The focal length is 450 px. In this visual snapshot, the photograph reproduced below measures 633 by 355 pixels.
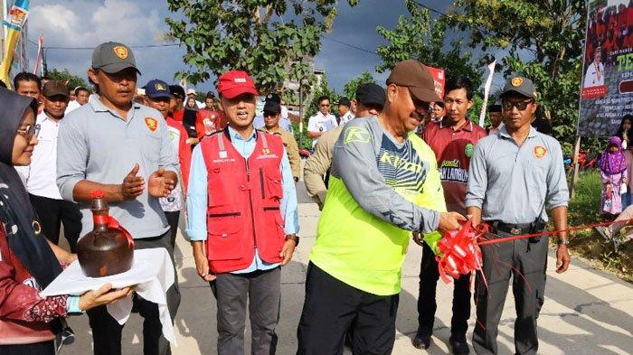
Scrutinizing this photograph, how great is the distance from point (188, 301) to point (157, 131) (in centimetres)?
235

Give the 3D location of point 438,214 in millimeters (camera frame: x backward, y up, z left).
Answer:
(-2074, -171, -560)

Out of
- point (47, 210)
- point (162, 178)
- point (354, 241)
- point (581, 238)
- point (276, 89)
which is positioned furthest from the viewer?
point (276, 89)

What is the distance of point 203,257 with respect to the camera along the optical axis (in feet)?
9.02

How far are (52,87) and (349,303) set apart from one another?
12.4 ft

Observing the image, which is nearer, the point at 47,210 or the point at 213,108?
the point at 47,210

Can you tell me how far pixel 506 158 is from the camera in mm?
3096

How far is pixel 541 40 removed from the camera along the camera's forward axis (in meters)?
11.9

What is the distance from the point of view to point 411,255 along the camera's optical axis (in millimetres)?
6250

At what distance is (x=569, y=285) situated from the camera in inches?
205

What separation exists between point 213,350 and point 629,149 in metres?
6.83

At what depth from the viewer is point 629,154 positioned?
6930mm

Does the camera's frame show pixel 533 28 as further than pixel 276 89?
Yes

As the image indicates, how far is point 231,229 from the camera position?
2717 mm

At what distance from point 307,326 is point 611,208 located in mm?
6692

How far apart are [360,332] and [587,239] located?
570 centimetres

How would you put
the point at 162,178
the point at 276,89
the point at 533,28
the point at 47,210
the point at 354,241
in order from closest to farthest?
1. the point at 354,241
2. the point at 162,178
3. the point at 47,210
4. the point at 276,89
5. the point at 533,28

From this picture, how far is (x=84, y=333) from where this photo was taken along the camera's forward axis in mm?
3824

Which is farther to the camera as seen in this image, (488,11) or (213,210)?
(488,11)

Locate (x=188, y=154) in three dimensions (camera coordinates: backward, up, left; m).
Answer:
(-4.93, 0.26, 1.40)

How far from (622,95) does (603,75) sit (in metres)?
0.54

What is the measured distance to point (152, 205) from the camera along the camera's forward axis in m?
2.77

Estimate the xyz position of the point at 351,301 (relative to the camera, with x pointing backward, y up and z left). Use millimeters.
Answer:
(-2254, -620, -174)
